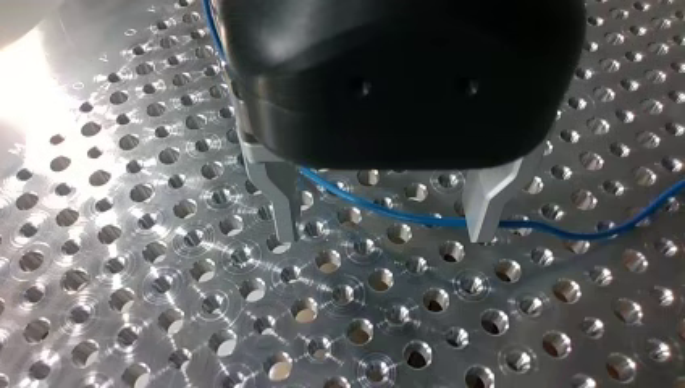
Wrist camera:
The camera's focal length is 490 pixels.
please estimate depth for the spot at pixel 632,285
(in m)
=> 0.170 m from the camera.
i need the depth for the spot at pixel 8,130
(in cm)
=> Its depth is about 21.5 cm.
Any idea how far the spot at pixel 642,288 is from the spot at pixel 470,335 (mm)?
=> I'd say 63 mm.
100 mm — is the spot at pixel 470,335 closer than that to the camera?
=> no
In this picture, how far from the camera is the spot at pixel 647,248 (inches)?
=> Estimated at 7.0 in.
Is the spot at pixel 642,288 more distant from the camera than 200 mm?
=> no
